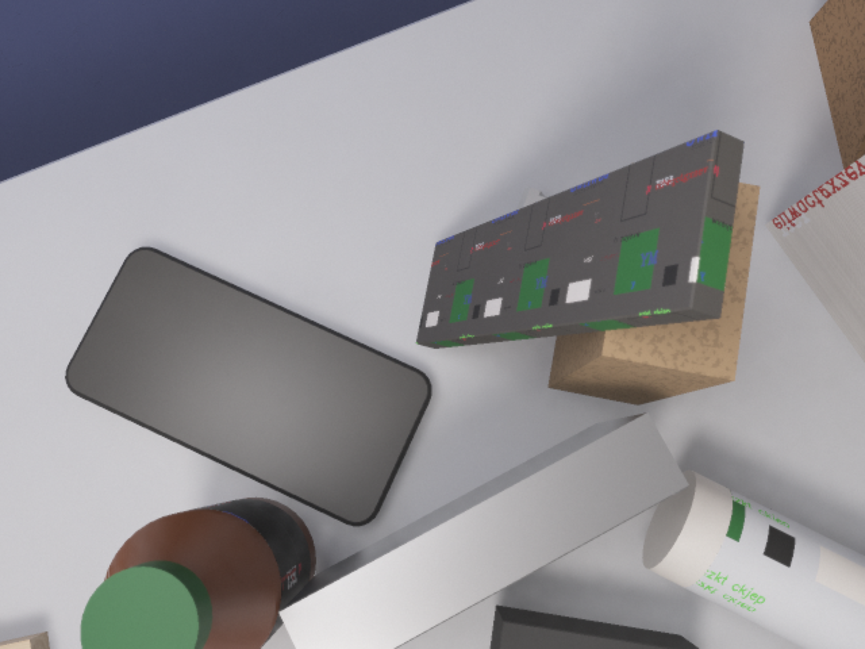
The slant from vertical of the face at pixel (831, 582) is 77°.
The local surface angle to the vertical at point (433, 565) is 90°.
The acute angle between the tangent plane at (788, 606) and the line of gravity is 61°.
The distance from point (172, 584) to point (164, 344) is 15.2 centimetres.
